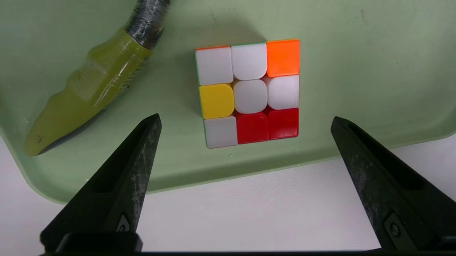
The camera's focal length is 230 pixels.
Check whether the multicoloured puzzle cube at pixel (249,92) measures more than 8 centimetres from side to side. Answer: nope
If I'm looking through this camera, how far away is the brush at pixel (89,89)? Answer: 13.8 centimetres
